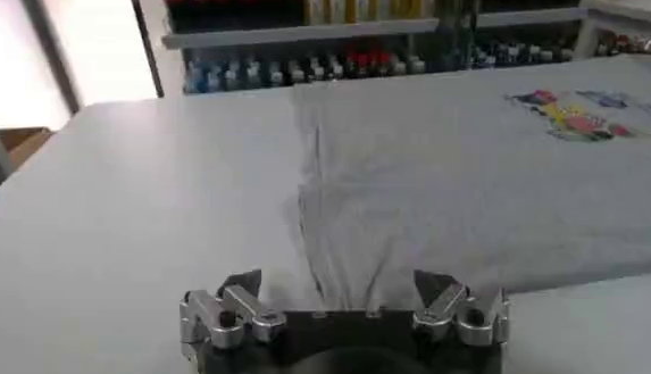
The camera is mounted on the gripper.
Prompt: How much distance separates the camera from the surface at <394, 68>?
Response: 131 cm

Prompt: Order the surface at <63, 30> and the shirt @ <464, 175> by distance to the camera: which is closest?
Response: the shirt @ <464, 175>

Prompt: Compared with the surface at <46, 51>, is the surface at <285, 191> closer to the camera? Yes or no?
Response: yes

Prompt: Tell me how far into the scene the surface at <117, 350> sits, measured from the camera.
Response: 19 cm

